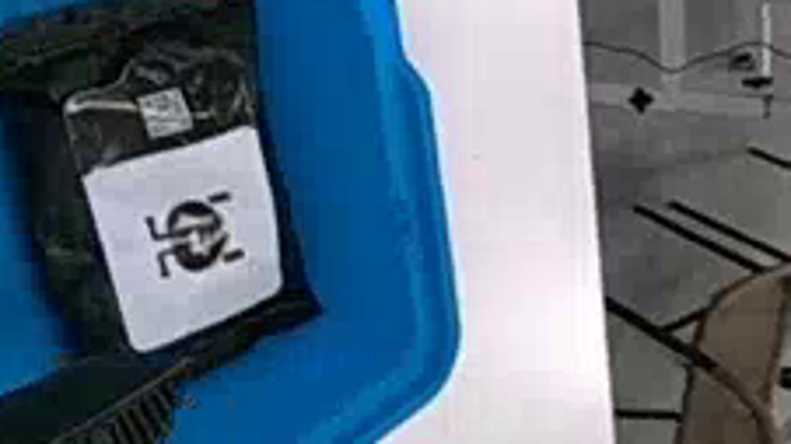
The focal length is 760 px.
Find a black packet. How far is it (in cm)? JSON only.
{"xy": [117, 78], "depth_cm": 23.1}
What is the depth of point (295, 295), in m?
0.302
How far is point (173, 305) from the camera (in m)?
0.254
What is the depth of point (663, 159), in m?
2.025
